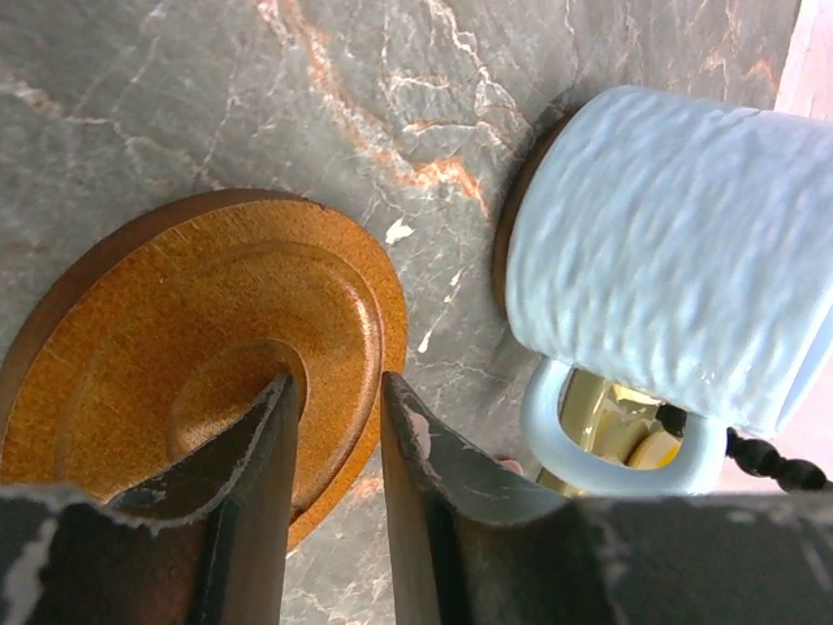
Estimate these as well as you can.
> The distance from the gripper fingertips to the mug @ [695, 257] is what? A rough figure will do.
4 in.
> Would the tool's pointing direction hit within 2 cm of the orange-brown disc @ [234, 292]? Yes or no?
No.
